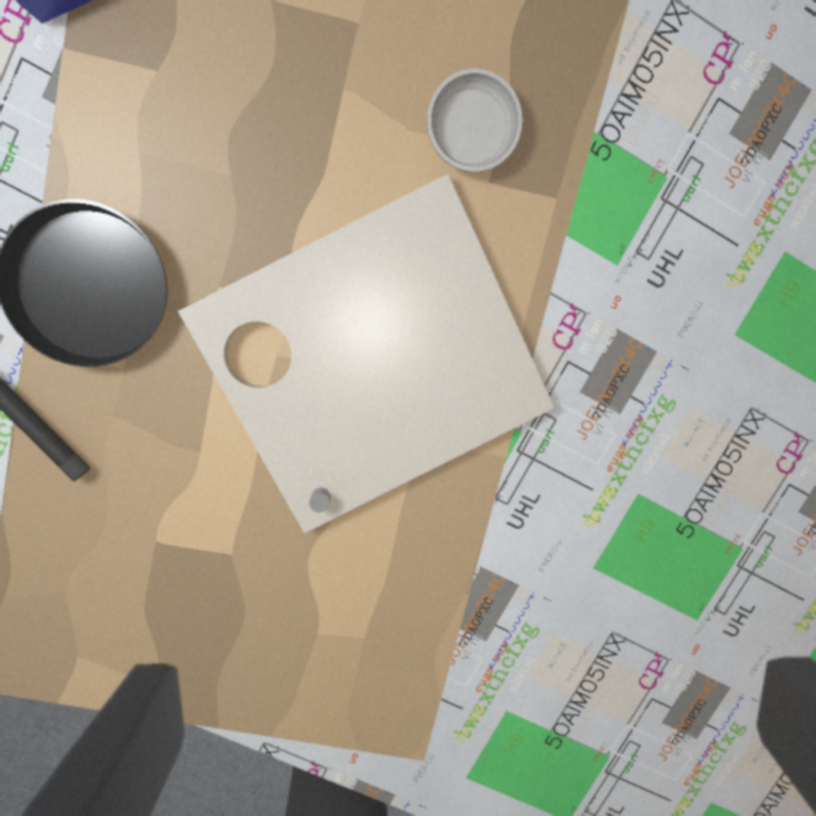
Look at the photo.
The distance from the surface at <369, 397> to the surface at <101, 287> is 189 millimetres.
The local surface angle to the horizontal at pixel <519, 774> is 0 degrees.
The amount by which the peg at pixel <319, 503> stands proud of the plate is 13 millimetres.
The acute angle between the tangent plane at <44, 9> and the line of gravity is 0 degrees.
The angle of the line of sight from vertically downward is 11 degrees.
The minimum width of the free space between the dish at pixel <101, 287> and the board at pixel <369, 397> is 8 millimetres.
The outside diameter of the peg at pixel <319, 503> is 14 millimetres.
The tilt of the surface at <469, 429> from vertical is 90 degrees.
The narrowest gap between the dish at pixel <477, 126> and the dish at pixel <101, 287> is 186 millimetres.
